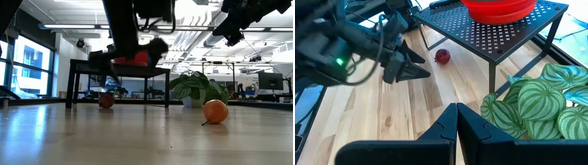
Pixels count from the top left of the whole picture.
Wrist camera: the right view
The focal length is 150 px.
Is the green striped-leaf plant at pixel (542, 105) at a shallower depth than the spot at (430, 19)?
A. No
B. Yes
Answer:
B
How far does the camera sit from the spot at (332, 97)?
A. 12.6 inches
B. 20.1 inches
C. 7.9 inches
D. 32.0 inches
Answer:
B
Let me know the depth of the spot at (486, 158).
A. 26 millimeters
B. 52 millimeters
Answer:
B
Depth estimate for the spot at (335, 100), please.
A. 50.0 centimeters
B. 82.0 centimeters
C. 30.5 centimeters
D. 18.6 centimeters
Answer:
A
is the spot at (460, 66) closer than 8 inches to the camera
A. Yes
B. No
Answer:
B
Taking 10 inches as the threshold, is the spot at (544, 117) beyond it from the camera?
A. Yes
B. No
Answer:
B
